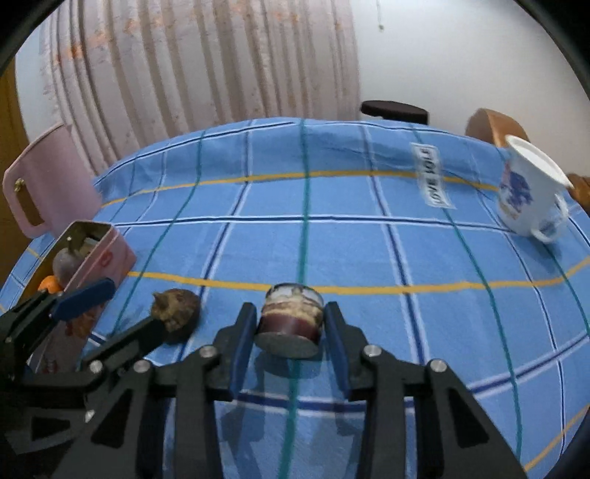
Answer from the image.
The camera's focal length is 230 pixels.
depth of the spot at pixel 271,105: 122 centimeters
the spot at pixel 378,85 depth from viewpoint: 172 centimeters
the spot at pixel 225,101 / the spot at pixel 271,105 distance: 32 centimeters
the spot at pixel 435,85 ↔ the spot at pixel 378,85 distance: 61 centimeters
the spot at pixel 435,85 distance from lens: 138 centimeters
